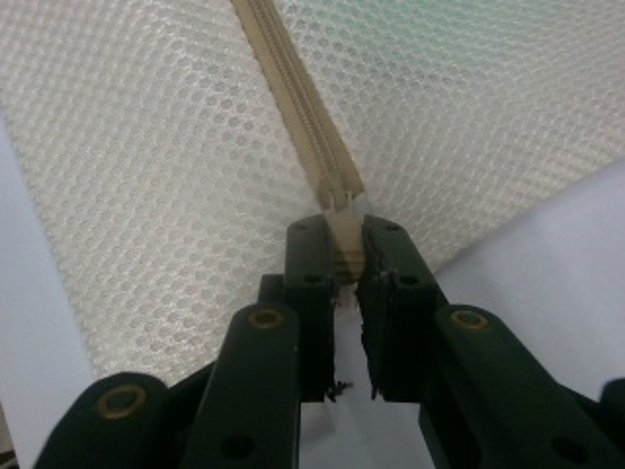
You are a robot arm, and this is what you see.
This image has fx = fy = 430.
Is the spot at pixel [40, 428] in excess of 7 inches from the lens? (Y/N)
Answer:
N
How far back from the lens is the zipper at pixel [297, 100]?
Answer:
Along the camera's viewing axis, the zipper at pixel [297, 100] is 4.5 inches out.
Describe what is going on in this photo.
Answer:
A dark two-fingered gripper is at the end of a tan zipper, with its pull tab between the fingertips. The zipper runs along a pale mesh fabric item, which lies on a plain white surface.
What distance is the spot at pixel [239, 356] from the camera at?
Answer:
The scene depth at the spot at pixel [239, 356] is 2.4 inches.
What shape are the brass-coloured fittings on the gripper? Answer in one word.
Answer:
Round
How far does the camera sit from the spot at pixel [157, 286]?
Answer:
From where the picture was taken, the spot at pixel [157, 286] is about 4.1 inches away.
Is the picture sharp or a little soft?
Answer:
The picture is a little soft and grainy.
